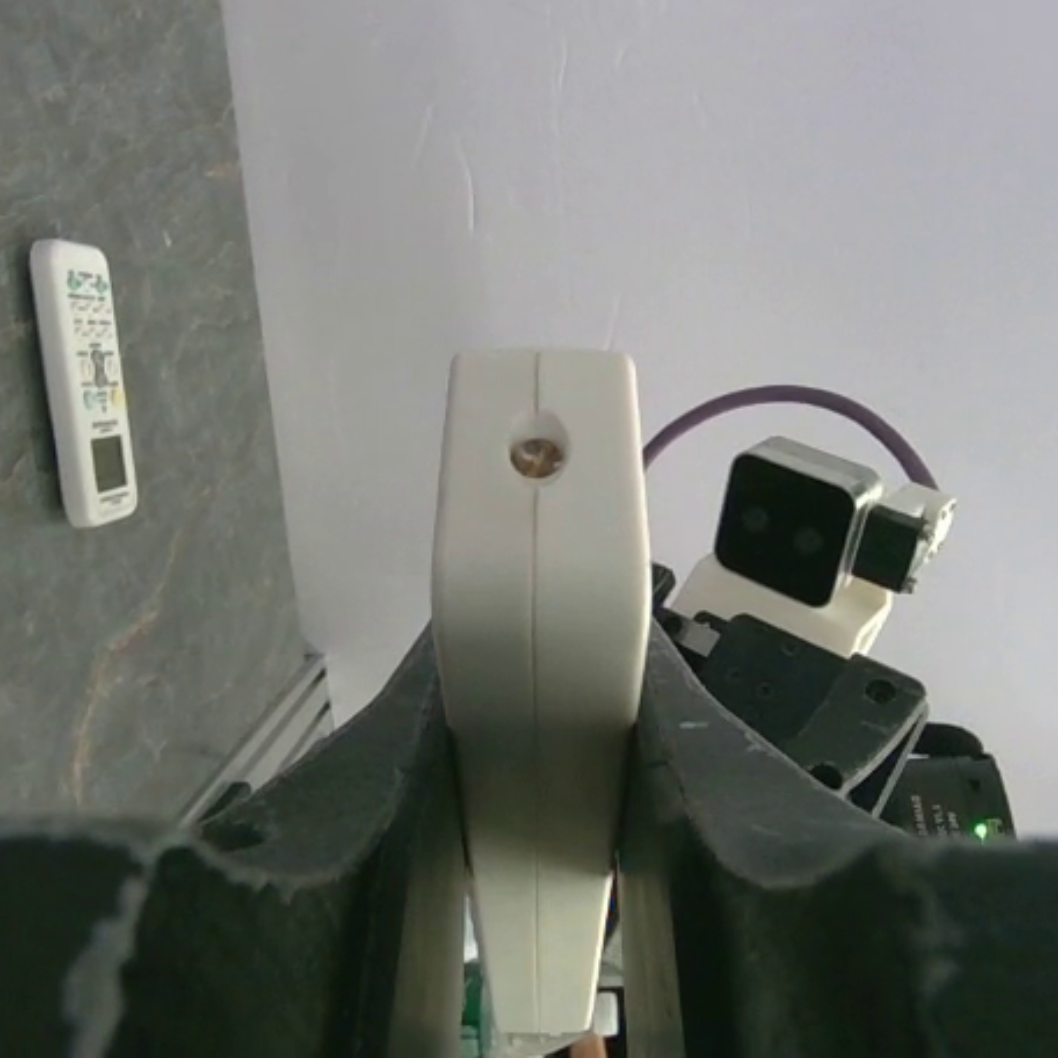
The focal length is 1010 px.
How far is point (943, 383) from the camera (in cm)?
78.5
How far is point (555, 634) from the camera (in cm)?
9.6
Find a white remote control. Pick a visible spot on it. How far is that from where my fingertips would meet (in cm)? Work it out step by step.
Where the fingertips would meet: pixel (543, 630), depth ~ 14.9 cm
White remote control: pixel (66, 263), depth ~ 45.3 cm
Forward = object depth - fingertip depth = 45.3 - 14.9 = 30.4 cm
Right of the fingertips ~ -22.1 cm
Down from the fingertips ~ -12.8 cm
Total distance = sqrt(forward**2 + right**2 + down**2) = sqrt(30.4**2 + (-22.1)**2 + (-12.8)**2) = 39.7 cm
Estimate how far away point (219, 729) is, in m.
0.637
